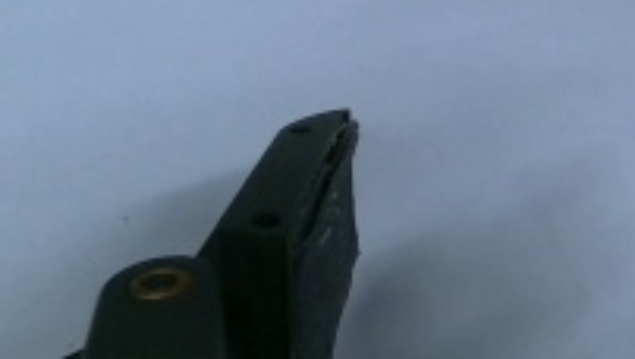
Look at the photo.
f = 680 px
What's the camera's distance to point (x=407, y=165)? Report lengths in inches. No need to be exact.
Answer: Approximately 5 in
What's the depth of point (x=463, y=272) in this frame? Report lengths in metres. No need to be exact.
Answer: Approximately 0.13 m
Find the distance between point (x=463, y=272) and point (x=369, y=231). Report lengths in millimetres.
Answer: Approximately 19 mm
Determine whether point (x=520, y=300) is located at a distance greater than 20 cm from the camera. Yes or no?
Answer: No
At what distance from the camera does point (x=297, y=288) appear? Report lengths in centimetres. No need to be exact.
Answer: Approximately 7 cm
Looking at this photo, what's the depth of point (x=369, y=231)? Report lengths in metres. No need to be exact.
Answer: Approximately 0.13 m
